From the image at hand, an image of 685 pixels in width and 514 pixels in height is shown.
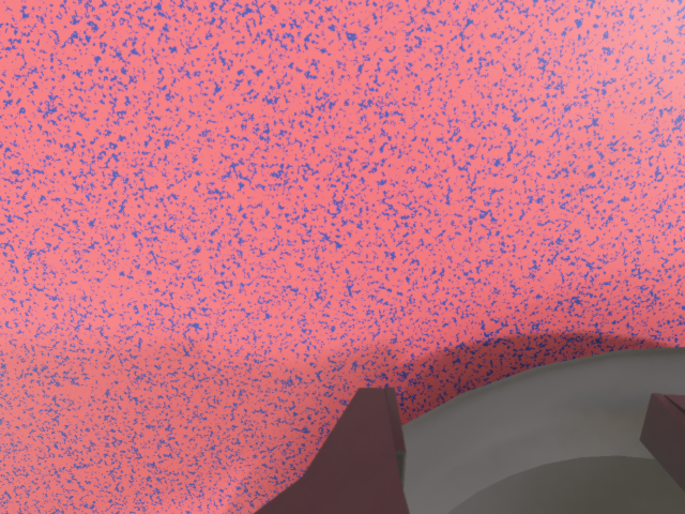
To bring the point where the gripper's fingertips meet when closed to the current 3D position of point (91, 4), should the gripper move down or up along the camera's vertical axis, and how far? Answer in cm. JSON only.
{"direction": "up", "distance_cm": 10.4}

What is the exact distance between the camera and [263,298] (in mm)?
160

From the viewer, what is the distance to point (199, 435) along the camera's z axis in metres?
0.177

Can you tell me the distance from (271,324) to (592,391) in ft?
0.343

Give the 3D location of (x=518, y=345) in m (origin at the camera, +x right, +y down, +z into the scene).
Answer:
(0.061, 0.030, 0.166)

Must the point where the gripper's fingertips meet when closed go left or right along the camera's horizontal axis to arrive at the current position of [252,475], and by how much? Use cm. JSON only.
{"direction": "left", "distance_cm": 7.3}

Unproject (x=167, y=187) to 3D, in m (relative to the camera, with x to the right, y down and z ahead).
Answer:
(-0.054, -0.021, 0.148)

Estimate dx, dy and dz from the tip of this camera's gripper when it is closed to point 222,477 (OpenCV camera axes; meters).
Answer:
(-0.085, 0.049, 0.075)

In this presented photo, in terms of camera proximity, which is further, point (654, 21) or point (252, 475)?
point (252, 475)

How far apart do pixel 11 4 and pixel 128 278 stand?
0.272 feet

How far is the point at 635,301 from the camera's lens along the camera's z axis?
0.161m

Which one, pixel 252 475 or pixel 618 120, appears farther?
pixel 252 475

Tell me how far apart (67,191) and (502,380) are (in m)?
0.143

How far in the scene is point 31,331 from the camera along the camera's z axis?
16.3 cm

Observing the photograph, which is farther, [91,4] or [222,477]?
[222,477]

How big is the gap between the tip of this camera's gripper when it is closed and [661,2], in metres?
0.118

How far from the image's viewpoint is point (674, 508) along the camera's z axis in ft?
0.603

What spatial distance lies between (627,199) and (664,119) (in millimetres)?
25

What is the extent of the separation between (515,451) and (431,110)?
0.393ft

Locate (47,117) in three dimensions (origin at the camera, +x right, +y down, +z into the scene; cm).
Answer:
(-8.6, -4.1, 14.2)

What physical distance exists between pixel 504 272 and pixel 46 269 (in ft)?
0.488

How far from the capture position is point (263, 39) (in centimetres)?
13.5

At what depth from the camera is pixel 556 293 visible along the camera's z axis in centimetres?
16.0

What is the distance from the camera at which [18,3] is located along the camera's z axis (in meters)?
0.132

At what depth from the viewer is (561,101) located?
0.141 metres
